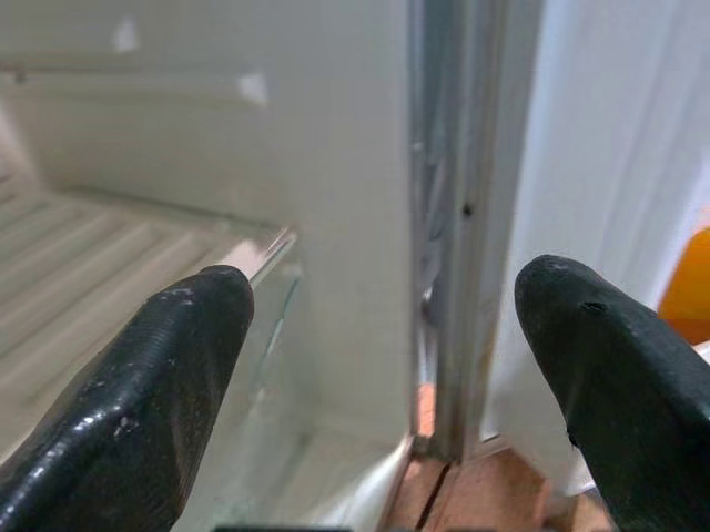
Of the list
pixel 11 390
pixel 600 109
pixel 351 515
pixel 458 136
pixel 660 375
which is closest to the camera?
pixel 660 375

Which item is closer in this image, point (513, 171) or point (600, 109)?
point (600, 109)

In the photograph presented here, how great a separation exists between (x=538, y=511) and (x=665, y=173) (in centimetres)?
36.8

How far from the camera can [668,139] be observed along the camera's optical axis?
189 mm

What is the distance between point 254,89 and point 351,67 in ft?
0.21

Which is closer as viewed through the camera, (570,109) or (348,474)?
(570,109)

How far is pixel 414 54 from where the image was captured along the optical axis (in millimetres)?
226

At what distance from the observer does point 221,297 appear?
0.08 meters

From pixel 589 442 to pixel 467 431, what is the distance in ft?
1.18

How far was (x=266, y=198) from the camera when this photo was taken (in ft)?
1.01

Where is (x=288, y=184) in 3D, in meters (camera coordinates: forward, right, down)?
(0.297, -0.047, -0.053)

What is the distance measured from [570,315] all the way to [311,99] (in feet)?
0.70

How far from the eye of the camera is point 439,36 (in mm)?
219

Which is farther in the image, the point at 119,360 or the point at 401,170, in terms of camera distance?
the point at 401,170

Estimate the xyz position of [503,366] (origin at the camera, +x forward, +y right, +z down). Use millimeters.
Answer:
(341, 108, 77)

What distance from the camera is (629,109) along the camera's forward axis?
196mm

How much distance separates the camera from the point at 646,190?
8.06 inches

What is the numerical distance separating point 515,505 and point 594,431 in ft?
1.40

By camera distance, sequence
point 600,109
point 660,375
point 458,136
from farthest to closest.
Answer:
point 458,136, point 600,109, point 660,375

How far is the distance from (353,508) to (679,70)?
366 mm

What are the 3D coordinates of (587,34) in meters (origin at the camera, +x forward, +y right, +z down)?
(0.196, 0.100, -0.101)

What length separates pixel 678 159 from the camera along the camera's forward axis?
7.44 inches

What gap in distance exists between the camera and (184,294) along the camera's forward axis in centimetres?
7.6
